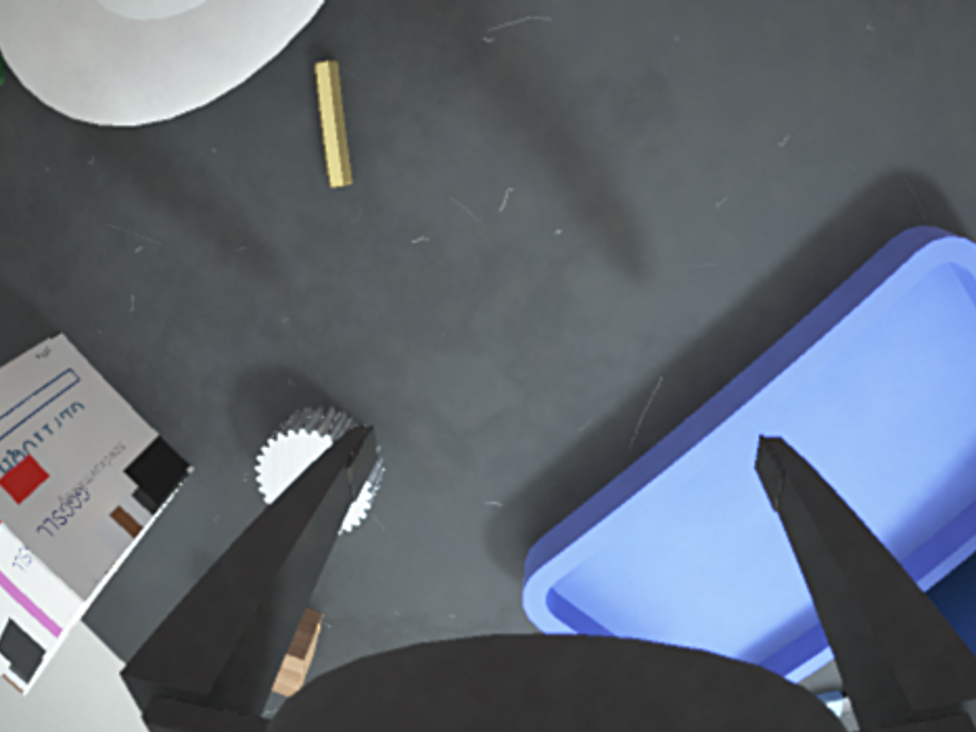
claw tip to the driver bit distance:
113 millimeters
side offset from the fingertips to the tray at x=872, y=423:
107 millimeters right
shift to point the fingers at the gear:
83 millimeters left, then 13 millimeters down
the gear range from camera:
198 millimeters
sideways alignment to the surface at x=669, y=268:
31 millimeters right
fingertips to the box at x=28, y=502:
165 millimeters
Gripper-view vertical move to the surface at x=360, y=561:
down
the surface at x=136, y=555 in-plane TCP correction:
189 millimeters left, then 81 millimeters down
